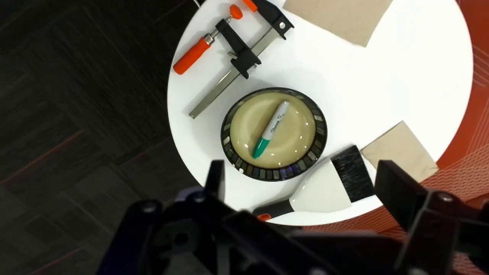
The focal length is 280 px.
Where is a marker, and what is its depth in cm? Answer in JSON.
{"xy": [271, 128], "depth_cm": 53.3}
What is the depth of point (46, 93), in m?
1.26
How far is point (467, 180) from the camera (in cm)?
77.0
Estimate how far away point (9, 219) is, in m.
1.59
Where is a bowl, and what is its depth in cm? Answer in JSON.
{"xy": [322, 133], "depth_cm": 53.5}
